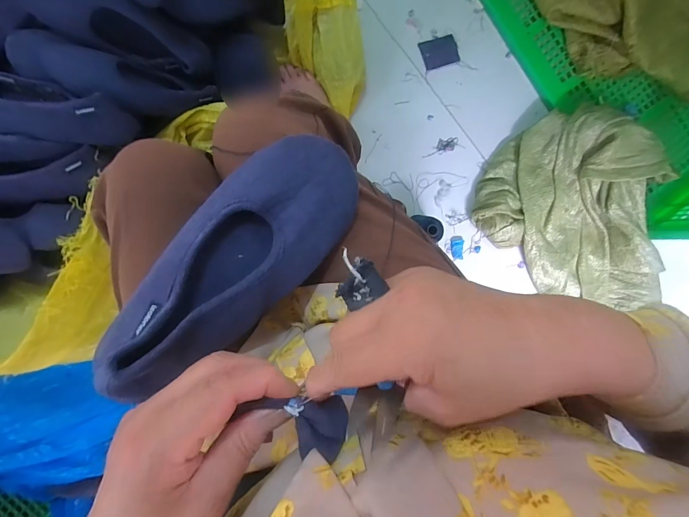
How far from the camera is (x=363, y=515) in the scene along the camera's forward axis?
15.2cm

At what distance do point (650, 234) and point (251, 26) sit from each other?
37.78 inches

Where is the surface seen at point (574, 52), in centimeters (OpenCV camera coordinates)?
(49.0, -43.9, 76.5)

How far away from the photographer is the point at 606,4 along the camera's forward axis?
2.281ft

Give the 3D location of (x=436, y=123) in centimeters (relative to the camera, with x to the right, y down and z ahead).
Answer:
(20.2, -29.8, 78.9)

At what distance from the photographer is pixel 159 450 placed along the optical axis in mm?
159

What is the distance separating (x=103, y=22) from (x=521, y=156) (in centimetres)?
78.9

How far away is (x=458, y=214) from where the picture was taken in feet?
2.640

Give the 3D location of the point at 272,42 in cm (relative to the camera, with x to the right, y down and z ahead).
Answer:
(-14.7, -43.9, 72.8)

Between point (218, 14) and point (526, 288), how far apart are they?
2.777 ft

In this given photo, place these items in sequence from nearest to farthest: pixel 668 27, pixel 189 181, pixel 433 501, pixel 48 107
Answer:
pixel 433 501 < pixel 189 181 < pixel 48 107 < pixel 668 27

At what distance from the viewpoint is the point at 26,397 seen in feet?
2.065

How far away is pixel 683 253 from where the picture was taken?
115.7 cm

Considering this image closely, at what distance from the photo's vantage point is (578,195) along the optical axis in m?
0.770

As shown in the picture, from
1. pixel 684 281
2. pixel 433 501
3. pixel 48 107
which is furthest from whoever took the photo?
pixel 684 281

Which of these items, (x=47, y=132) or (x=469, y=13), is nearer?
(x=47, y=132)

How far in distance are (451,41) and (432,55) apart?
0.051 m

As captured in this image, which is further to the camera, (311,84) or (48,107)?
(311,84)

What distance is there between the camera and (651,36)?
0.699 meters

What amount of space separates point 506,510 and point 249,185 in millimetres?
256

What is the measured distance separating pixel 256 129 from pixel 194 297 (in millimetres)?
164

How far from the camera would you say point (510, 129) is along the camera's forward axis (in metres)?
0.798

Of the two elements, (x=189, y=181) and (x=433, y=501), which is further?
(x=189, y=181)
